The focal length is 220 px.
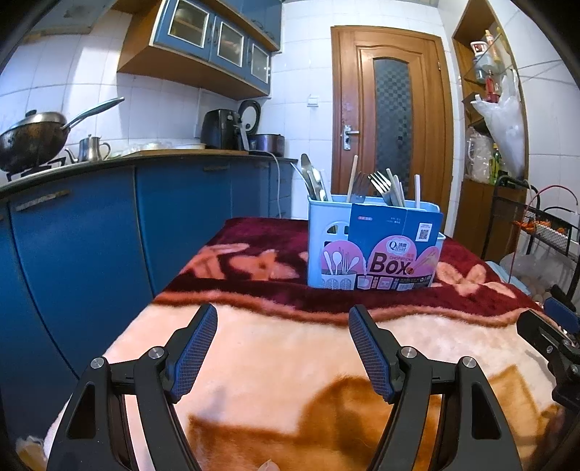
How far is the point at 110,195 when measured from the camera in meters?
0.435

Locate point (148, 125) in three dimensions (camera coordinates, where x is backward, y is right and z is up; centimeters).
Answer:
(-90.1, -73.1, 65.6)

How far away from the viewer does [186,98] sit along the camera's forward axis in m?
1.072

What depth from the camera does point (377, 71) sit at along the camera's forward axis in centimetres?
109.1

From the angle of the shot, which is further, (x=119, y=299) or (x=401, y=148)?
(x=401, y=148)

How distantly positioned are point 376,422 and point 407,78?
5.790ft

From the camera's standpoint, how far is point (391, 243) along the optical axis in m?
0.236

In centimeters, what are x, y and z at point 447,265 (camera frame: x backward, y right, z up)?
(-32.7, 29.2, -3.2)

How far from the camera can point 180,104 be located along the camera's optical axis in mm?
1043

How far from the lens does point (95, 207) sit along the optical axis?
1.307 feet

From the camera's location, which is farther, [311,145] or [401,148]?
[311,145]

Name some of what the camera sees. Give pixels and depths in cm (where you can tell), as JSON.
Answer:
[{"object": "wok", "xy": [33, 141]}, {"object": "blanket-covered table", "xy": [290, 348], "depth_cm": 17.6}, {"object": "light blue utensil box", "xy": [373, 246], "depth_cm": 24.0}, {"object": "wooden door", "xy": [392, 134], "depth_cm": 123.4}]

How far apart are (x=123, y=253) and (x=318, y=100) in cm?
152.0

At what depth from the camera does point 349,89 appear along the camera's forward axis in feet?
3.963

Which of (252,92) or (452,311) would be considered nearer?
(452,311)

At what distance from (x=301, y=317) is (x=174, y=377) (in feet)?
0.537

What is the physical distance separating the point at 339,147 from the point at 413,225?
4.458 ft

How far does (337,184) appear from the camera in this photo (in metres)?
1.484
